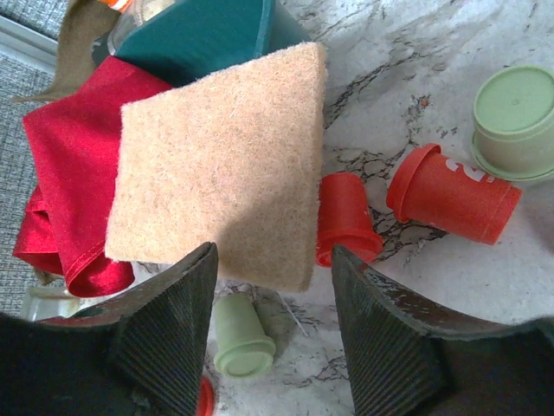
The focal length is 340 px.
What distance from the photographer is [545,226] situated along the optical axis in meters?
0.130

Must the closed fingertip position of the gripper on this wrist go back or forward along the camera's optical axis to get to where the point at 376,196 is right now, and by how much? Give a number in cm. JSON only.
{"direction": "forward", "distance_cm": 3.2}

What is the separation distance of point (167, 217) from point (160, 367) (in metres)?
0.107

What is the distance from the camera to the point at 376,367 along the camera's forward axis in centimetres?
8.3

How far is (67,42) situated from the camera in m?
0.444

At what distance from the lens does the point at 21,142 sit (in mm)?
540

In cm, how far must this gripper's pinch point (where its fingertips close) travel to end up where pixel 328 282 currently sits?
5.9

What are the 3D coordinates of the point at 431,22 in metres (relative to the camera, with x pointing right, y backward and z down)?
(0.083, -0.180, -0.100)

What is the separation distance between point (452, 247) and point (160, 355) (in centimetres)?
13.0

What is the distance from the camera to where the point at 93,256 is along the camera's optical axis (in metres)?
0.221

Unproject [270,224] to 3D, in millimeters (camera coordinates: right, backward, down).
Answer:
(-3, -142, 7)

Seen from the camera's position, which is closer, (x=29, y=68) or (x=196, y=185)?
(x=196, y=185)

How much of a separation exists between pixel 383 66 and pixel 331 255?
4.67 inches

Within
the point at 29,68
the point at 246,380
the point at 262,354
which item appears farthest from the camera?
the point at 29,68

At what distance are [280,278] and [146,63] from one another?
286 mm

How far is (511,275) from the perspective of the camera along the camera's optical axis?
0.441 ft

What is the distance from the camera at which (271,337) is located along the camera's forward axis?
211mm

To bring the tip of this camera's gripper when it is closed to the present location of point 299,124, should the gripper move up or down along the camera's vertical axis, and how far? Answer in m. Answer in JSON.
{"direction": "up", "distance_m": 0.052}

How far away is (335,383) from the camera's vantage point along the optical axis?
0.176 meters

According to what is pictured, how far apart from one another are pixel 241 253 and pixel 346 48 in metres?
0.152

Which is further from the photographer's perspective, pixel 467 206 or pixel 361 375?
pixel 467 206

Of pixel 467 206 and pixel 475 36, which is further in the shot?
pixel 475 36

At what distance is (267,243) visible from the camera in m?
0.142

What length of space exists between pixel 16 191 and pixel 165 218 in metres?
0.500

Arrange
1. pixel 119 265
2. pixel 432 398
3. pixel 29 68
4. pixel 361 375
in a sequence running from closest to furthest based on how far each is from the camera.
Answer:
pixel 432 398 → pixel 361 375 → pixel 119 265 → pixel 29 68

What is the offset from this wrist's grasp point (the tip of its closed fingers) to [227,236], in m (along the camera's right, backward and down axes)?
(-0.016, -0.003, -0.006)

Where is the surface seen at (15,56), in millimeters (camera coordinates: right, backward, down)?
(-428, -549, -249)
